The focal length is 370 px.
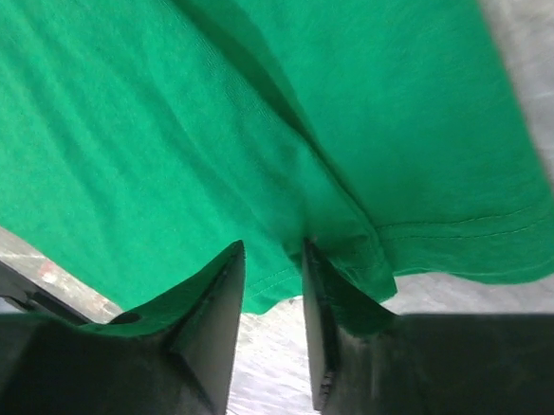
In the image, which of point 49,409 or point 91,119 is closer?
point 49,409

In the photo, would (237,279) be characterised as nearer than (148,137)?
Yes

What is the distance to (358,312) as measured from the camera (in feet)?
0.262

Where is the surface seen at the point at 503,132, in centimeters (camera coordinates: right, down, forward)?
(6.1, -2.0, 9.7)

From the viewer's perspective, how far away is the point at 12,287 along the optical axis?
1.291 ft

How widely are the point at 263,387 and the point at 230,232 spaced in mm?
220

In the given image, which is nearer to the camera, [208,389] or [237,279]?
[208,389]

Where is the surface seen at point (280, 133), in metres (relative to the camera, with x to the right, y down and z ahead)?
(0.001, -0.025, 0.125)

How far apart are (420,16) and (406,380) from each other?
82 mm

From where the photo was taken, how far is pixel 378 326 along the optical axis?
0.230ft

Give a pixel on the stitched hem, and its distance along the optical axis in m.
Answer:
[287, 281], 0.187 m

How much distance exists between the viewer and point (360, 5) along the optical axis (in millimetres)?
88

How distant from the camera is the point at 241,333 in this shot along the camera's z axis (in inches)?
10.47

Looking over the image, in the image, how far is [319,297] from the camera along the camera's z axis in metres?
0.090

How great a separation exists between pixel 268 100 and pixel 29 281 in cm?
36.0

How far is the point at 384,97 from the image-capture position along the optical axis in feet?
0.340

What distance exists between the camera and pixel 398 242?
0.461 ft

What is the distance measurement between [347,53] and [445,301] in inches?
4.50
